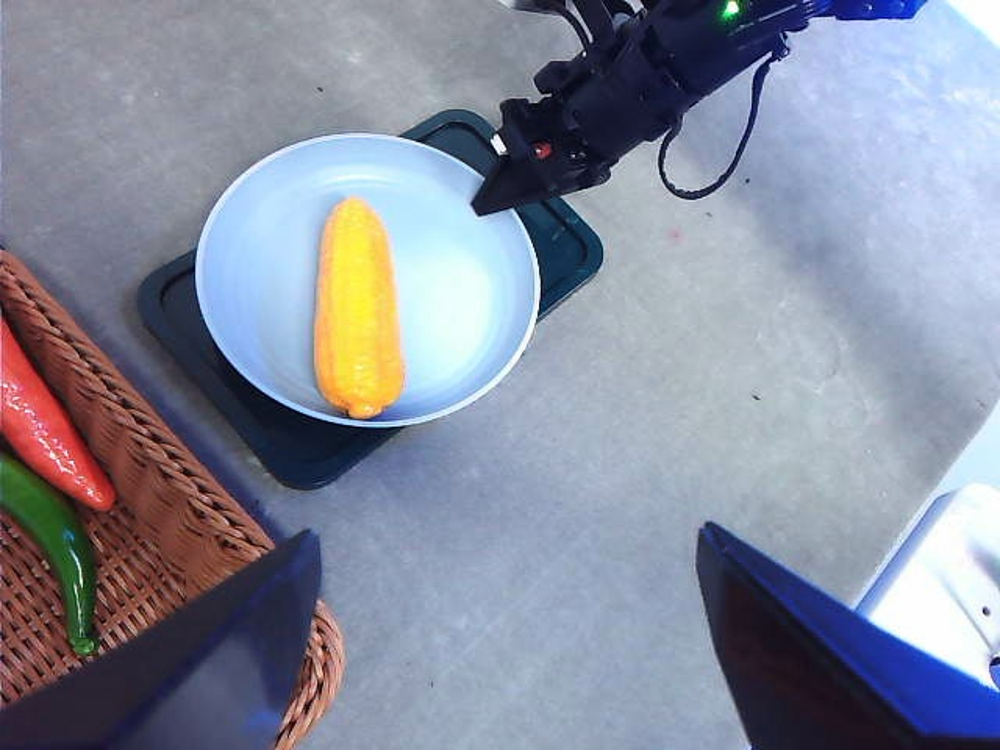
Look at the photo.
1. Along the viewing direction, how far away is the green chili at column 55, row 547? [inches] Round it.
13
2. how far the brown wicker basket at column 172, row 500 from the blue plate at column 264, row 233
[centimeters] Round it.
18
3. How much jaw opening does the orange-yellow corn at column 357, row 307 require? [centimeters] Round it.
5
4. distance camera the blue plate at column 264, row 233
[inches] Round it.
17
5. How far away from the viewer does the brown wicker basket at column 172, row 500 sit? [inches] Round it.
13
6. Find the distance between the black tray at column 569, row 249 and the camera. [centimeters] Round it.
51
